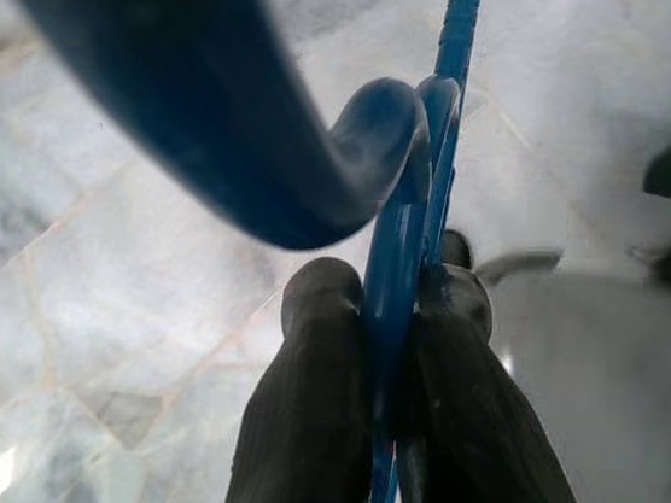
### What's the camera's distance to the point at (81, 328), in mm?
680 mm

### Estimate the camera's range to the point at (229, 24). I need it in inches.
2.4 in

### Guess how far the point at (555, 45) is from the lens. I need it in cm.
57.3 cm

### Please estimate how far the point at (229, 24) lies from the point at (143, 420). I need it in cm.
71.8 cm

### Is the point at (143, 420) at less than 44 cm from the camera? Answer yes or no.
no

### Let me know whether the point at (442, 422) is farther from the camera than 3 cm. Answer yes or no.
yes

